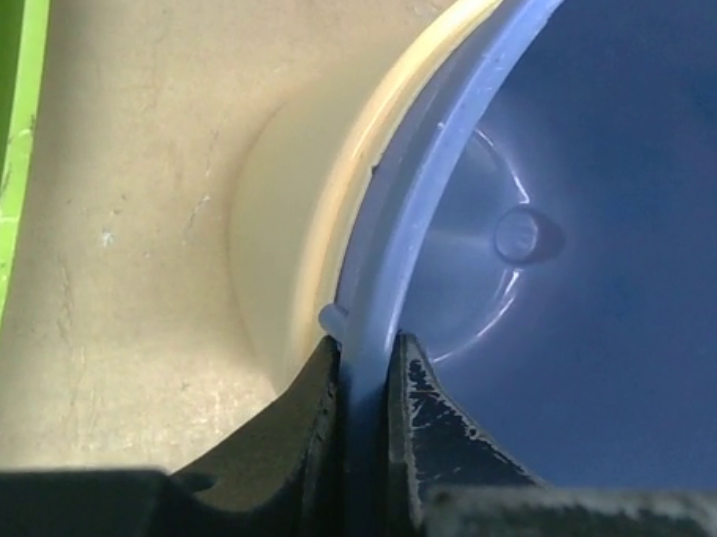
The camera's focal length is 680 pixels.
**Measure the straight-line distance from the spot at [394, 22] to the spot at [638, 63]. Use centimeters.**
24.9 centimeters

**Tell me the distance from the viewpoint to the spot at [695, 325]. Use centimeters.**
24.2 centimeters

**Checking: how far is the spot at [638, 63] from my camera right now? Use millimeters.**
205 millimeters

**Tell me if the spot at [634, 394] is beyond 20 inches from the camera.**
no

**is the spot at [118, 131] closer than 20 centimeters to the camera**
no

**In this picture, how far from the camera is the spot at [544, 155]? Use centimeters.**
24.0 centimeters

